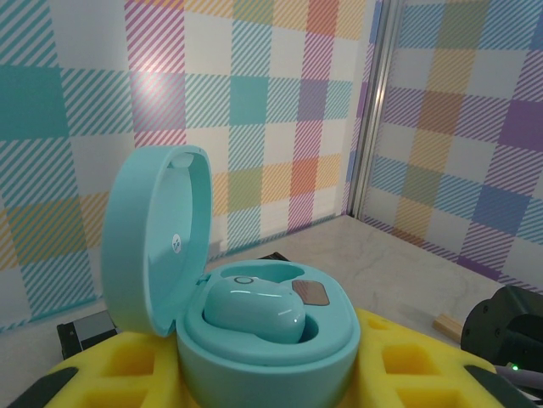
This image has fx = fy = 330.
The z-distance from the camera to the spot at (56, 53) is 16 inches.
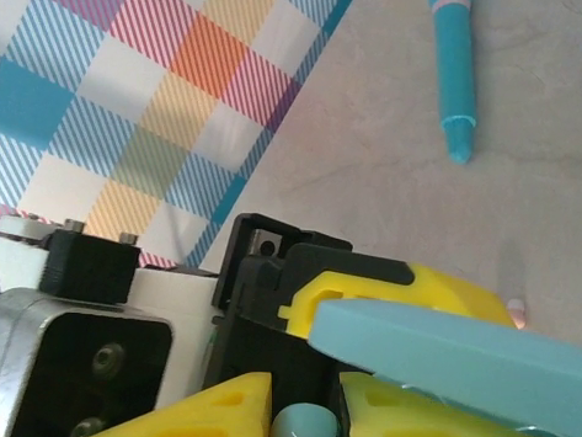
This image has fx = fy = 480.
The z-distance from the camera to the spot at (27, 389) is 4 inches.
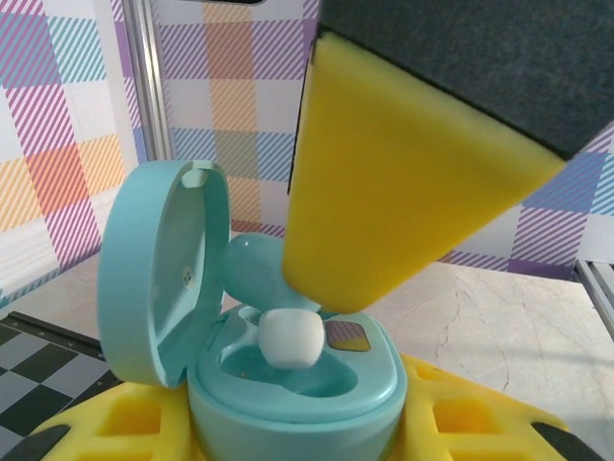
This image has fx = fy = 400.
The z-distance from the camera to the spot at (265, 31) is 25 inches.
